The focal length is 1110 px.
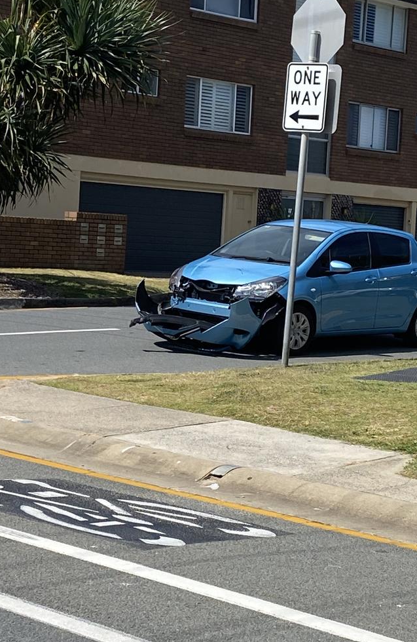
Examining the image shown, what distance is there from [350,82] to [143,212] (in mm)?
7970

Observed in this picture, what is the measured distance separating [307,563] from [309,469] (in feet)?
5.95

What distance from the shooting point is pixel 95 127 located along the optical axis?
26699 millimetres

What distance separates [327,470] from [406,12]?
27.7 m

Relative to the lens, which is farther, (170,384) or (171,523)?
(170,384)

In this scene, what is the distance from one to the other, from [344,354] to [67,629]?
1047cm

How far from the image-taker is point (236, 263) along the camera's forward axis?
1413 cm

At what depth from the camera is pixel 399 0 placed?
32008 mm

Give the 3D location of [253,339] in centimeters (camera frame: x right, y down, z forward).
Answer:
(54, 22, 1345)

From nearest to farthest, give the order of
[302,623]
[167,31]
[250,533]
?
1. [302,623]
2. [250,533]
3. [167,31]

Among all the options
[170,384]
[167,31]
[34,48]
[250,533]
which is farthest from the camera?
[167,31]

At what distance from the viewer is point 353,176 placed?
32.4 meters

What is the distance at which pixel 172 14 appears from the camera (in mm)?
27436

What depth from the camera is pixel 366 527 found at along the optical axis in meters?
6.74

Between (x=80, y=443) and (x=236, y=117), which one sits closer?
(x=80, y=443)

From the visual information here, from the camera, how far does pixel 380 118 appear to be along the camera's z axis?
32914mm

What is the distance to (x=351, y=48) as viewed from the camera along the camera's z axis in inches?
1248

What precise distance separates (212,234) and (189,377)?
18923mm

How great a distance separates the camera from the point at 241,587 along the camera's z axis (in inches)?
210

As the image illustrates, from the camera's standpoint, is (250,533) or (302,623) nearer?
(302,623)

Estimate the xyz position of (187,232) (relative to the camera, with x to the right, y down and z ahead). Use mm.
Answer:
(-555, -2331, 29280)

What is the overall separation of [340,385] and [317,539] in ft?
14.5

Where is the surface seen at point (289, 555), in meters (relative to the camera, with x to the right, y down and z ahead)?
(0.43, 1.26, 5.97)
